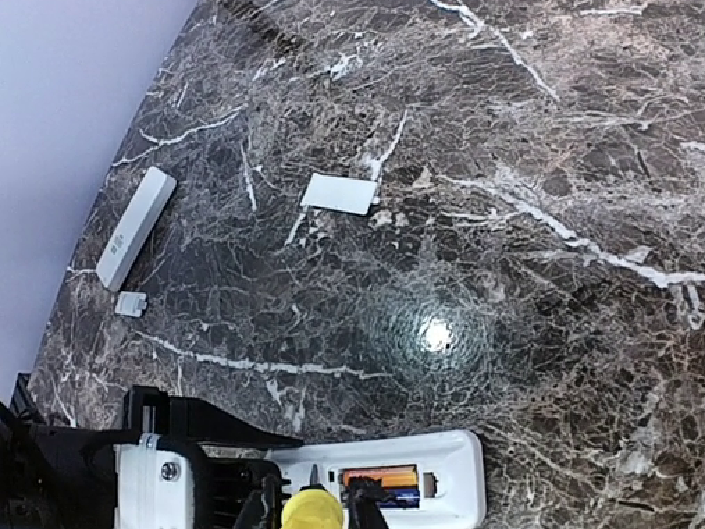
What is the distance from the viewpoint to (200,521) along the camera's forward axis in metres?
0.134

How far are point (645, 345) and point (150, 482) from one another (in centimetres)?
21.4

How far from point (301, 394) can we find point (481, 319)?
0.122 meters

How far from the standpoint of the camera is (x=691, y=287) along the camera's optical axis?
183 millimetres

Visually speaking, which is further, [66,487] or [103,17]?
[103,17]

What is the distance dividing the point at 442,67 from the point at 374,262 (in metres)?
0.148

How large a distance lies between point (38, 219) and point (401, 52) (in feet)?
1.797

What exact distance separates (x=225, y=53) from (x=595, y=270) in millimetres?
475

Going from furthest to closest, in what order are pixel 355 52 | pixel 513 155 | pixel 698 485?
pixel 355 52 > pixel 513 155 > pixel 698 485

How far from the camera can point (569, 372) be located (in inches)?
8.08

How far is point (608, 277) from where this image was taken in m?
0.208

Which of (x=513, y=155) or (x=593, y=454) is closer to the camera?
(x=593, y=454)

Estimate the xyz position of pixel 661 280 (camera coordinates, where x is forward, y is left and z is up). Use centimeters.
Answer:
(19.2, -14.5, -0.7)

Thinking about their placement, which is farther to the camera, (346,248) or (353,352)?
(346,248)

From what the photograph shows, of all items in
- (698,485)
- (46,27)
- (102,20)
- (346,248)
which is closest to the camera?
(698,485)

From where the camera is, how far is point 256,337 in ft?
1.072

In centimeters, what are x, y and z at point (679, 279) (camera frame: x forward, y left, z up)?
(18.8, -15.3, -0.6)

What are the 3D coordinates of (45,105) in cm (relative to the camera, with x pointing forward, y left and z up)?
(55.2, 43.2, 23.0)

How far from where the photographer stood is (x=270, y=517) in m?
0.079

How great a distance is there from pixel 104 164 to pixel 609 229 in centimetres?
66.6

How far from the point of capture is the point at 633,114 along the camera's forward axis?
0.732ft

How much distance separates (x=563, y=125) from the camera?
0.811 ft

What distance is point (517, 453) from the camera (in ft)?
0.672
